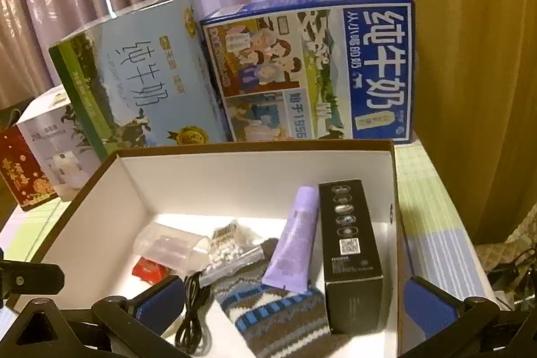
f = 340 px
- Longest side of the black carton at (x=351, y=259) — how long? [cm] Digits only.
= 14.6
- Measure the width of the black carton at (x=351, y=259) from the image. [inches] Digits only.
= 1.7
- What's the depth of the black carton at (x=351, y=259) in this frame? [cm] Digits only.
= 25.1
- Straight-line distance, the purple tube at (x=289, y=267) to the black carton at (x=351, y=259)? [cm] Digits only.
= 9.3
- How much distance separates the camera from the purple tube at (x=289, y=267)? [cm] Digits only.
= 32.7
